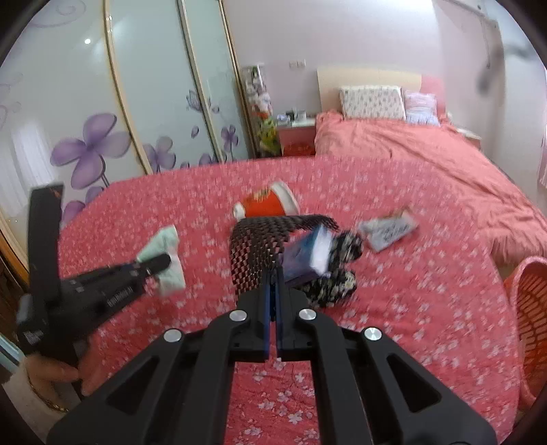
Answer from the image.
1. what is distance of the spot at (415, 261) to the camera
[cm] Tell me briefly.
The depth of the spot at (415, 261) is 21.5 cm.
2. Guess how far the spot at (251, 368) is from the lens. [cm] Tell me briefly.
From the viewpoint of this photo, the spot at (251, 368) is 16.1 cm away.
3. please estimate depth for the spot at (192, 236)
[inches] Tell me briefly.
Relative to the camera, the spot at (192, 236) sits at a depth of 13.1 in.
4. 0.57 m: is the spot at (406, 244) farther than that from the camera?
No.
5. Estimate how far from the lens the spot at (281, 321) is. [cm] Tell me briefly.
In camera coordinates, the spot at (281, 321) has a depth of 8.0 cm.
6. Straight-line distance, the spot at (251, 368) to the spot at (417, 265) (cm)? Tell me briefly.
The real-world distance between the spot at (251, 368) and the spot at (417, 265) is approximately 22.0 cm.
